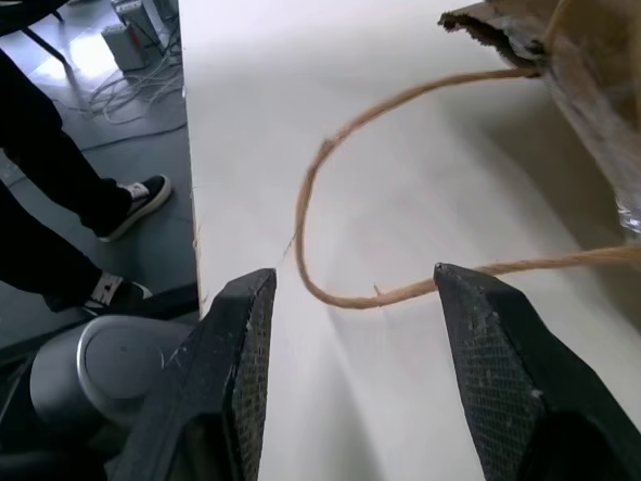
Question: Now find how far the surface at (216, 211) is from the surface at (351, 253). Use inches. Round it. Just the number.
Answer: 3

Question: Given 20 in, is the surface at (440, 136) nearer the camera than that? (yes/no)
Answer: yes

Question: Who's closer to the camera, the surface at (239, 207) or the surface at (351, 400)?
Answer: surface at (351, 400)

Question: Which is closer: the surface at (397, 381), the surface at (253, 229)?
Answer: surface at (397, 381)

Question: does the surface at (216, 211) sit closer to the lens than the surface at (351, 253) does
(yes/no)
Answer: no

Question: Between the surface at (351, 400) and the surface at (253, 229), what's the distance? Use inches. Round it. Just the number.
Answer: 3

